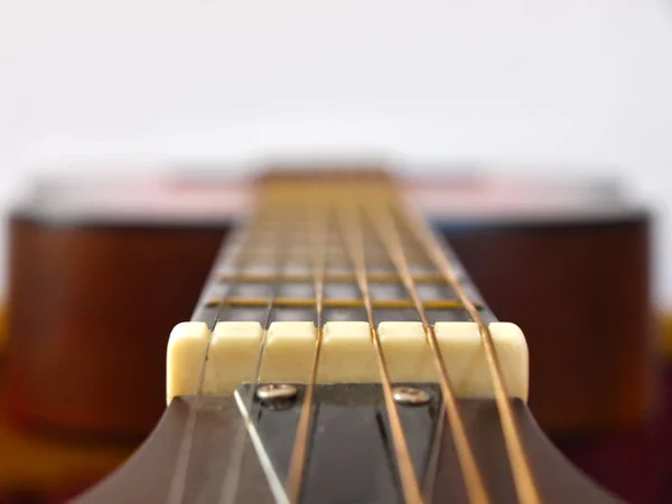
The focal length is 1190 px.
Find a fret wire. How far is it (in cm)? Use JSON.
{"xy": [336, 301], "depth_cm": 18.1}
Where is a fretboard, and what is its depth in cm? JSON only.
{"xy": [327, 252], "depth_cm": 22.5}
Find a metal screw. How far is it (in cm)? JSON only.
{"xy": [277, 392], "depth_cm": 15.2}
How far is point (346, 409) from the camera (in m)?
0.151
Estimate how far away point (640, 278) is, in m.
0.263
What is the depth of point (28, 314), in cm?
26.7
